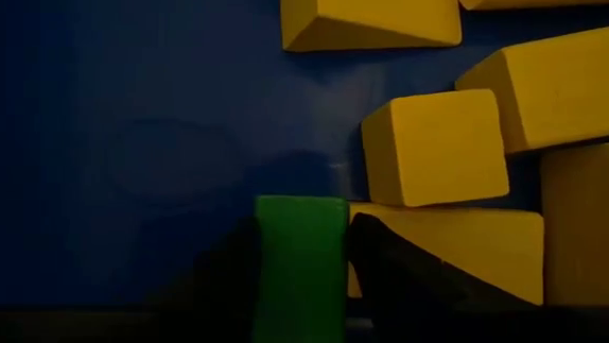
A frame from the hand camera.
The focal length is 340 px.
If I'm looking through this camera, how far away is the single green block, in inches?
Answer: 3.7 inches
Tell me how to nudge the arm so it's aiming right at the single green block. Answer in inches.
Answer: left 0.2 inches and down 0.1 inches
